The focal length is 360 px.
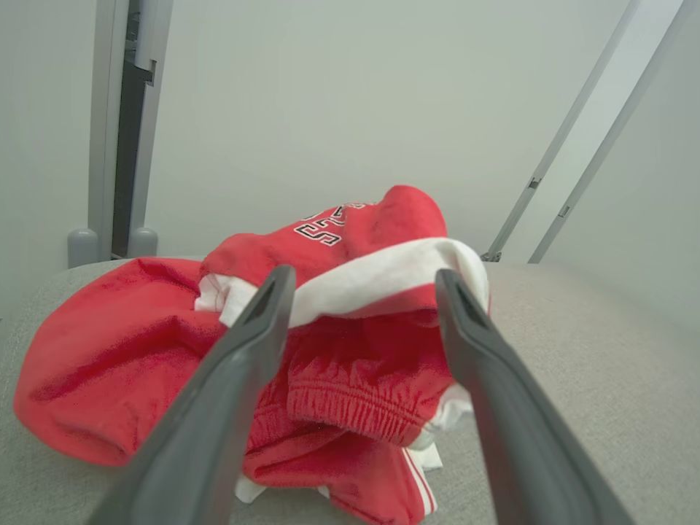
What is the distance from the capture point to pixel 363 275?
0.132 metres

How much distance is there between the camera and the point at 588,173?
39.33 inches

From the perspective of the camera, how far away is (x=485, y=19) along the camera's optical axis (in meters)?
0.674

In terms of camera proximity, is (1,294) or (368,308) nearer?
(368,308)

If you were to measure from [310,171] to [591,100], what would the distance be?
84.9 cm

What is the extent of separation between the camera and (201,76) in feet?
1.662

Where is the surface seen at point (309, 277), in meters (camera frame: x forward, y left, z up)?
(0.169, 0.019, -0.007)

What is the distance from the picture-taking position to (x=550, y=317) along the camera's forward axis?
0.473 metres

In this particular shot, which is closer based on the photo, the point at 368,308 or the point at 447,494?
the point at 368,308

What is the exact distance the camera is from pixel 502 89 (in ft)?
2.639

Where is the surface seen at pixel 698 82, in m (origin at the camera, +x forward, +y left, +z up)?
(0.722, -0.780, 0.404)

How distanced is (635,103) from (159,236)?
3.853 feet

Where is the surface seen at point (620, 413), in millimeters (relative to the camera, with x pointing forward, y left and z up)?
(331, -265, -149)

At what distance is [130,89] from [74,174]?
14.1 cm

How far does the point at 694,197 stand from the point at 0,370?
3.724 feet

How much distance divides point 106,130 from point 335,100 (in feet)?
1.142

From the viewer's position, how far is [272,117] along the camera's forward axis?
1.929 feet

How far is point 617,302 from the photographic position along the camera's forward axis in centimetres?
61.6

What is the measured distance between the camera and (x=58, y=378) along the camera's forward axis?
16.0 cm

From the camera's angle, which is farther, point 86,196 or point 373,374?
point 86,196

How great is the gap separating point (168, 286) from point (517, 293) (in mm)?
462

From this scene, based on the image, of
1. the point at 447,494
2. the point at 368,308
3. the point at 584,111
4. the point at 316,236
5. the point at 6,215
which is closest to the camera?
the point at 368,308

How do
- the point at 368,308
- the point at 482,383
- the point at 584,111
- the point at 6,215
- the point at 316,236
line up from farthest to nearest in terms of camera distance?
the point at 584,111 > the point at 6,215 > the point at 316,236 > the point at 368,308 > the point at 482,383
